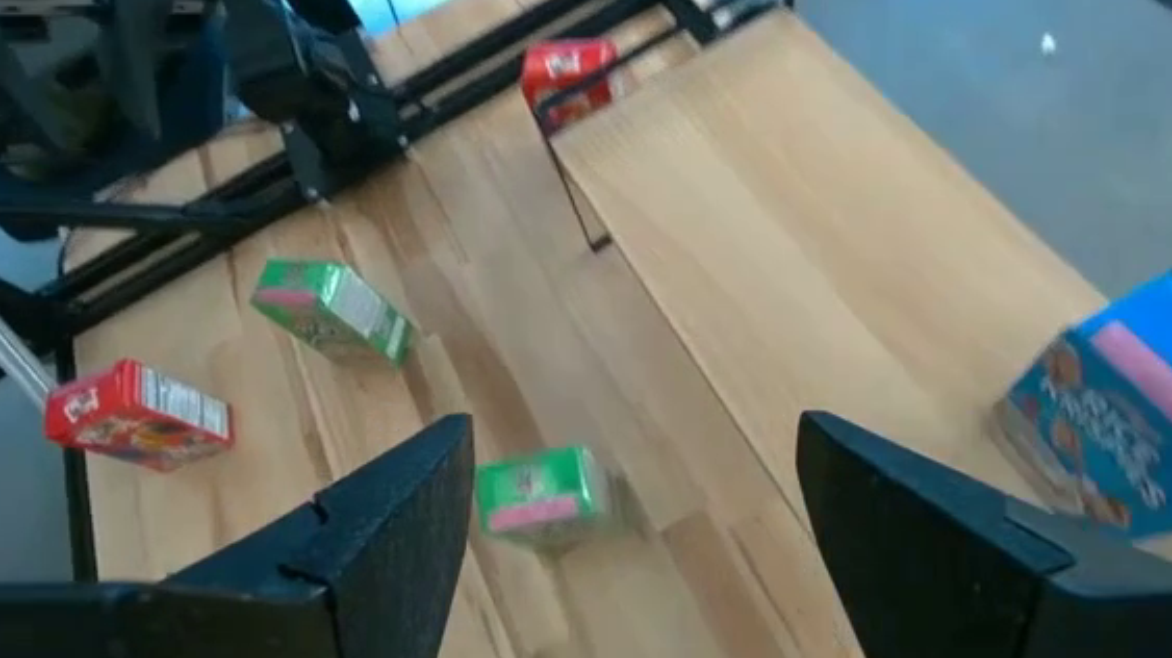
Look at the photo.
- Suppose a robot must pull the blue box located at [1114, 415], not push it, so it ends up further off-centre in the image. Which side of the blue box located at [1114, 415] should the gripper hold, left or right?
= right
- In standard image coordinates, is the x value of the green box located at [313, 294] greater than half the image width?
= no
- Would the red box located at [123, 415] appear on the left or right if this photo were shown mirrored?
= right
